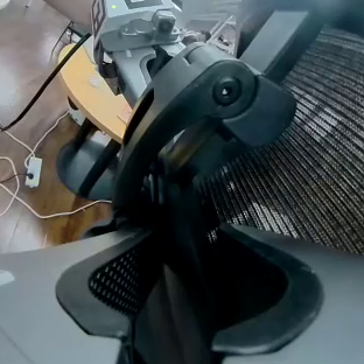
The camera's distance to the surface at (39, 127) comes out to 41.0 inches.
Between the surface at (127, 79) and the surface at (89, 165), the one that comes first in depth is the surface at (127, 79).
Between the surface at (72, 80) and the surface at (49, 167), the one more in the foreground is the surface at (72, 80).
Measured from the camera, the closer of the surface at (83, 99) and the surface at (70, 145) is the surface at (83, 99).
